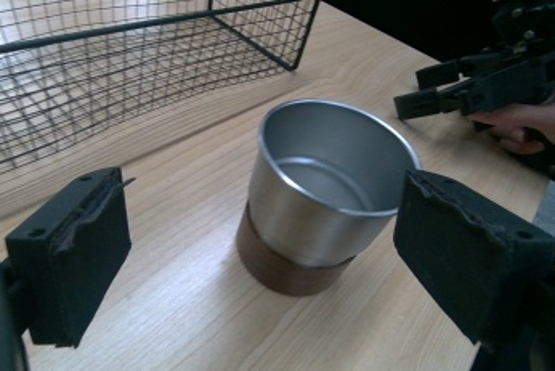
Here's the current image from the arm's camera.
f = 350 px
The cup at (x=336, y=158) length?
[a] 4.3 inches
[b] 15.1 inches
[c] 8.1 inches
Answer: a
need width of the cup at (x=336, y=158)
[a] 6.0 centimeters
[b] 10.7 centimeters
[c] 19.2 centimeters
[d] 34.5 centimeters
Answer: a
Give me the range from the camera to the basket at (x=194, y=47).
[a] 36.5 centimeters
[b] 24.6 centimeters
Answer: a
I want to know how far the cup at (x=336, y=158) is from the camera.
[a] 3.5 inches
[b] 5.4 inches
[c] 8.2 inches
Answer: c
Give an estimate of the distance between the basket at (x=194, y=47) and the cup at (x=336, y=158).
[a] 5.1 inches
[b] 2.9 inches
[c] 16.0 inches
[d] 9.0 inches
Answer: d
